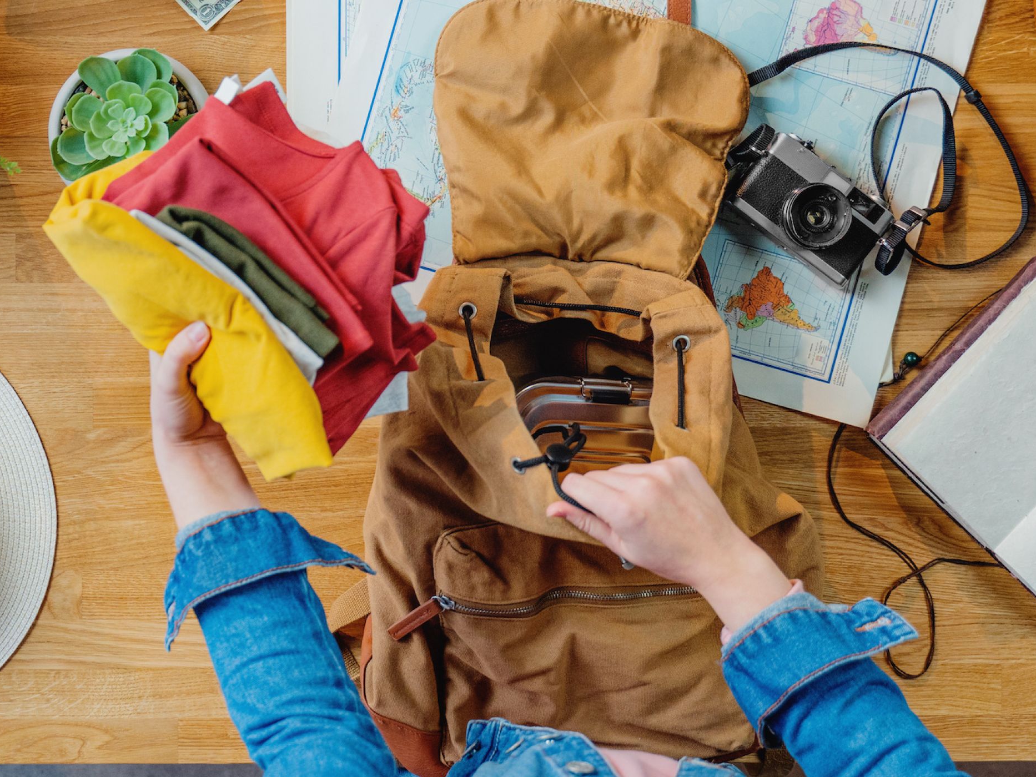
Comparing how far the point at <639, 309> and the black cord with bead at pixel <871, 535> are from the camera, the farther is the black cord with bead at pixel <871, 535>.
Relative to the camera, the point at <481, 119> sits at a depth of 90.2 cm.
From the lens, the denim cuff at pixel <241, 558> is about 68.0 cm away.
